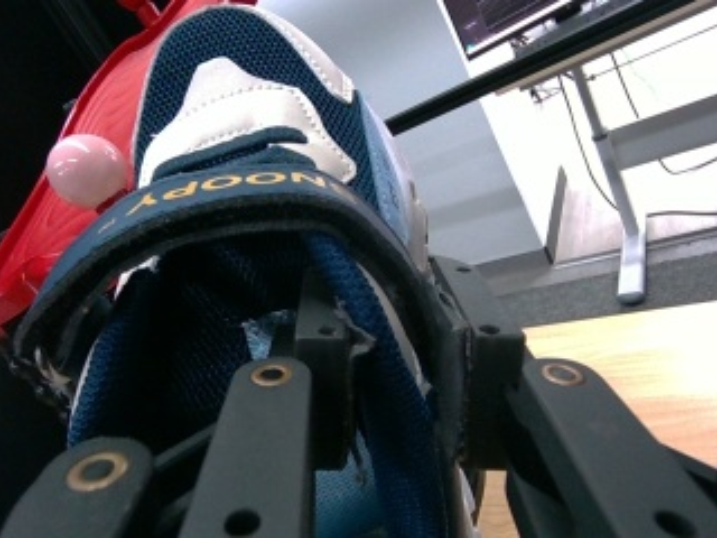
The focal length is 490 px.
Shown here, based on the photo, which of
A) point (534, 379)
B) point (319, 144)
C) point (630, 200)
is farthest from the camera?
point (630, 200)

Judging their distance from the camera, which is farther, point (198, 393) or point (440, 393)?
point (198, 393)

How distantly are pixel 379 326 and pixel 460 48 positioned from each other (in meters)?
1.623

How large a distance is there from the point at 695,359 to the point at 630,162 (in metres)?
1.381

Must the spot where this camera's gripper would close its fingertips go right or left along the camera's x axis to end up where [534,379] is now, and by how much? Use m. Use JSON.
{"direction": "right", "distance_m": 0.020}

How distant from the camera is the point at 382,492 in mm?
95

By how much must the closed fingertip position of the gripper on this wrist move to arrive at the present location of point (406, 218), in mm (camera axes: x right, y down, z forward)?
(6, -21, 12)

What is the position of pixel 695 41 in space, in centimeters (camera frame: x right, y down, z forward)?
(128.5, -86.8, 187.6)

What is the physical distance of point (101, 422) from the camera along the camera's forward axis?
0.290 feet

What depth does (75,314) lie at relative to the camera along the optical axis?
0.084m

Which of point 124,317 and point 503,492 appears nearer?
point 124,317

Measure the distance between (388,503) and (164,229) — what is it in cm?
6.7

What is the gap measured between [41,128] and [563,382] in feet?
5.159

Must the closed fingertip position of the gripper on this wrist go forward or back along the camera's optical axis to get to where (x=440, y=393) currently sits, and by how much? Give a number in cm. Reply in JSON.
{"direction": "back", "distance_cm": 2.2}

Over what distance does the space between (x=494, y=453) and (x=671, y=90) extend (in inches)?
76.60

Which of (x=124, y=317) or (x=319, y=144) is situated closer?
(x=124, y=317)

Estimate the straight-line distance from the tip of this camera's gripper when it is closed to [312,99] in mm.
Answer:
56

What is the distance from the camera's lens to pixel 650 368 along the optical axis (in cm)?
40.7

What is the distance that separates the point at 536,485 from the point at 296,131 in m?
0.087

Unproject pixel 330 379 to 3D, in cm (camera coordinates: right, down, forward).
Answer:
(-0.5, 1.8, 7.7)

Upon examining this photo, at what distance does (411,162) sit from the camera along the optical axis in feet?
5.877

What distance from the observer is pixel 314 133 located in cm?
11.8

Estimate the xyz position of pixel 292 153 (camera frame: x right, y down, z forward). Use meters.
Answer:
(-0.015, -0.026, 0.110)

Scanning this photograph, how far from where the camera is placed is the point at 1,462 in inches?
46.00

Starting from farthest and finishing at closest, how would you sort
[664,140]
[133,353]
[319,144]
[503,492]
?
[664,140] → [503,492] → [319,144] → [133,353]

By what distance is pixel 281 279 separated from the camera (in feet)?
0.369

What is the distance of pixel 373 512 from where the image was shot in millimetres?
107
